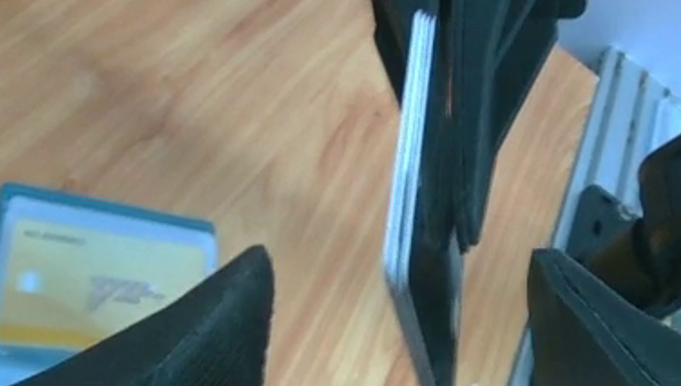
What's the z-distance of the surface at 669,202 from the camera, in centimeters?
Roughly 43.3cm from the viewpoint.

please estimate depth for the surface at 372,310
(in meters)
Somewhere near 0.444m.

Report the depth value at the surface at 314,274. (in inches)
Roughly 17.3in.

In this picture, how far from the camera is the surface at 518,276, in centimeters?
About 51.2cm.

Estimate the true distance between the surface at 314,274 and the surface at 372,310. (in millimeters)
Somewhere around 39mm.

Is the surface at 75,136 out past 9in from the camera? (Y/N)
Y

